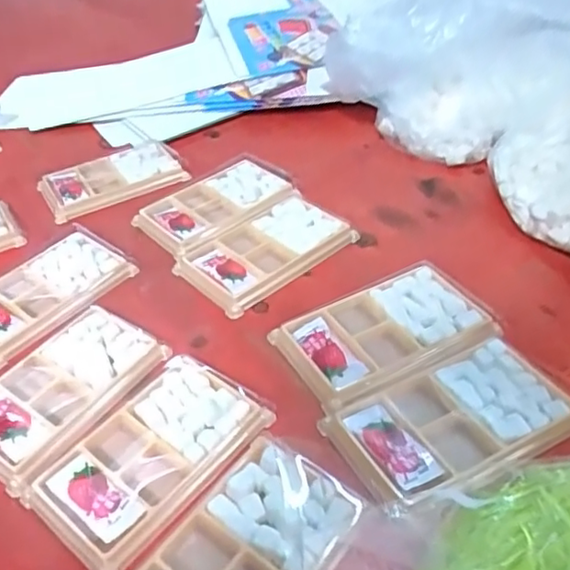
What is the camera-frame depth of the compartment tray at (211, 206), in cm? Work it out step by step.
Edges: (152, 239), (278, 170)
Real span parallel to the image plane ≈ 12.9 cm
Apparent span = sqrt((278 - 152)^2 + (239 - 170)^2) = 144 px
Focal length ≈ 610 px
Depth = focal length * real span / apparent span = 610 * 12.9 / 144 = 54.6 cm
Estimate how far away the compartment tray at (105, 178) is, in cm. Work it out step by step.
Edges: (45, 201), (177, 155)
Real span parallel to the image plane ≈ 13.7 cm
Apparent span = sqrt((177 - 45)^2 + (201 - 155)^2) = 140 px
Depth = focal length * real span / apparent span = 610 * 13.7 / 140 = 59.7 cm
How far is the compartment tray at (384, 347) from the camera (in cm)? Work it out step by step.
Edges: (297, 372), (466, 293)
Real span parallel to the image plane ≈ 12.6 cm
Apparent span = sqrt((466 - 297)^2 + (372 - 293)^2) = 187 px
Depth = focal length * real span / apparent span = 610 * 12.6 / 187 = 41.1 cm
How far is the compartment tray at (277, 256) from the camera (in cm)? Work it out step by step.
Edges: (173, 270), (359, 237)
Real span parallel to the image plane ≈ 15.3 cm
Apparent span = sqrt((359 - 173)^2 + (270 - 237)^2) = 189 px
Depth = focal length * real span / apparent span = 610 * 15.3 / 189 = 49.4 cm
